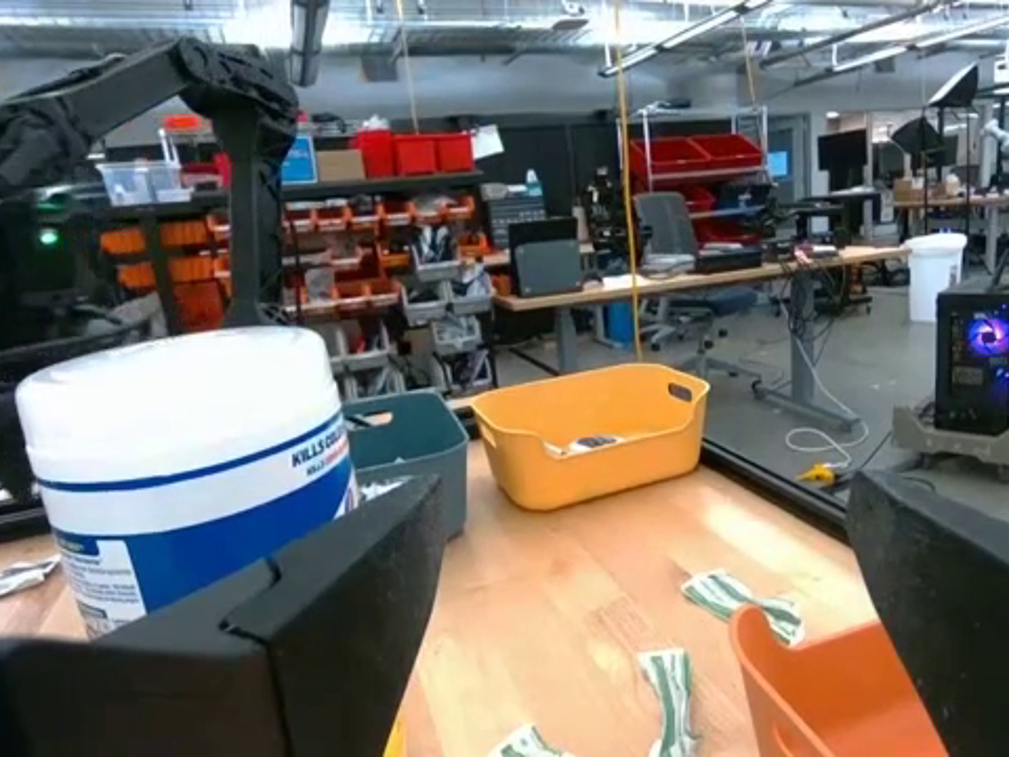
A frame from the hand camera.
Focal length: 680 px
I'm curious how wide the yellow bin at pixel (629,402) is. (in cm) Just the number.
19

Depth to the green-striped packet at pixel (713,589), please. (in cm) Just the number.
44

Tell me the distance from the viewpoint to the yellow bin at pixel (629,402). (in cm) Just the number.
71

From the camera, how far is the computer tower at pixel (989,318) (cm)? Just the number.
225

